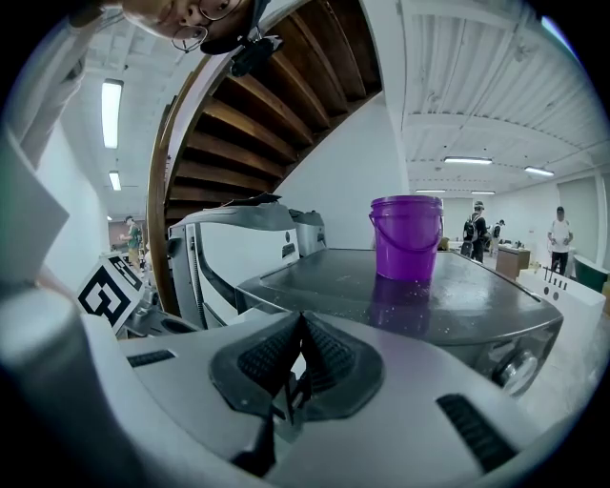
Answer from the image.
> Can you tell how far the spot at (305,306) is from the camera? Reply in plain English.
From the lens, the spot at (305,306) is about 0.7 ft away.
> what depth is the purple bucket at
Reply in plain English. If something is missing from the image, reply "N/A".
The purple bucket is at a depth of 0.8 ft.
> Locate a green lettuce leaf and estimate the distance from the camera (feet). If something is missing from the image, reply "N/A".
N/A
